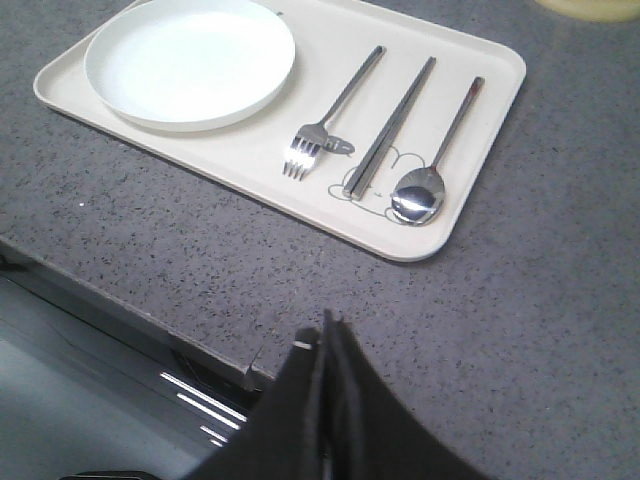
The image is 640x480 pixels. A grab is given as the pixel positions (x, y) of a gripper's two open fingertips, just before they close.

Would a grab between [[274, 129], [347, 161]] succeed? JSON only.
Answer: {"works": true}

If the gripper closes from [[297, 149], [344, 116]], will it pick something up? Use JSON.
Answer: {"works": false, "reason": "slips"}

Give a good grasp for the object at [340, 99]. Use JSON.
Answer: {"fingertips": [[320, 105], [349, 117]]}

